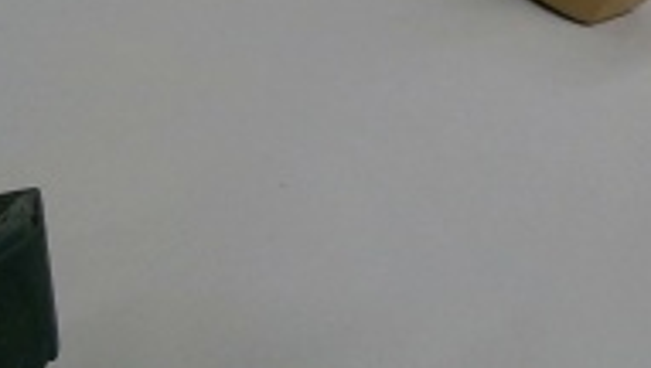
The extra depth of point x=386, y=63 over point x=56, y=192 is 0.079 meters.
